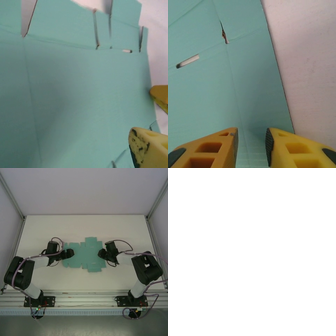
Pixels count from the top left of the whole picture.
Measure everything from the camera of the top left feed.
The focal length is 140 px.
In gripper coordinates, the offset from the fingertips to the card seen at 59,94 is 1 cm to the left, 0 cm up and 5 cm forward.
